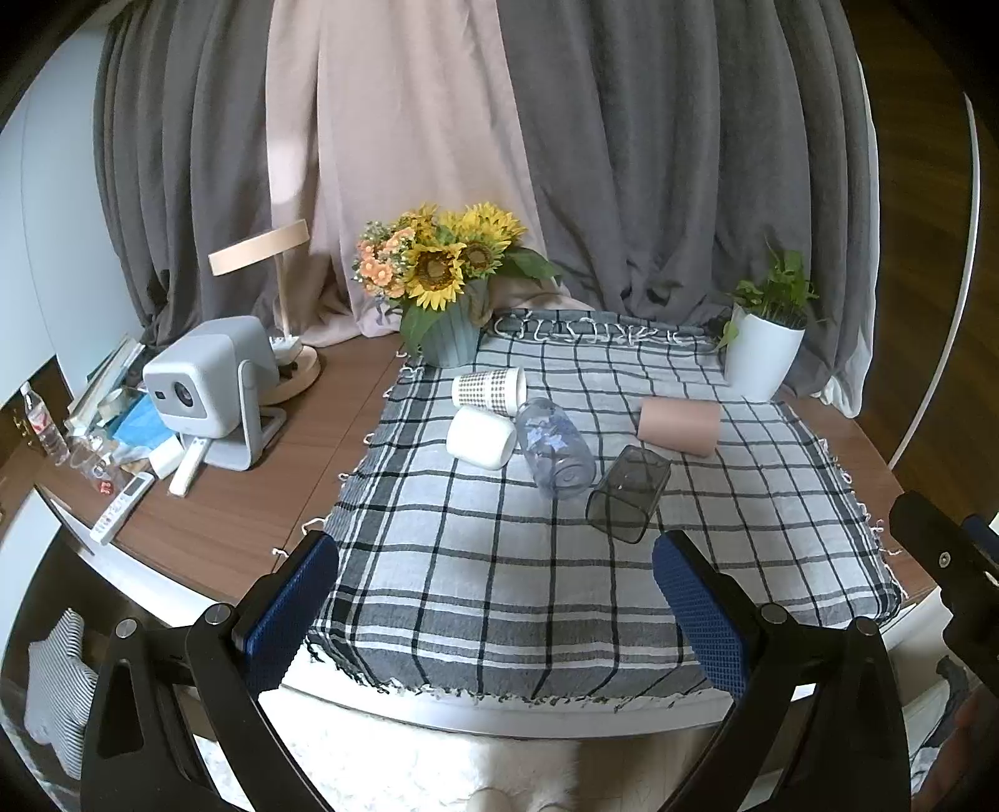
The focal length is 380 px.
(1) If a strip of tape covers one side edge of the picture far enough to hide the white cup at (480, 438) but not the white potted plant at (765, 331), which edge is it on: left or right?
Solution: left
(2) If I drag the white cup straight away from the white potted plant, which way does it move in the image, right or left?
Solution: left
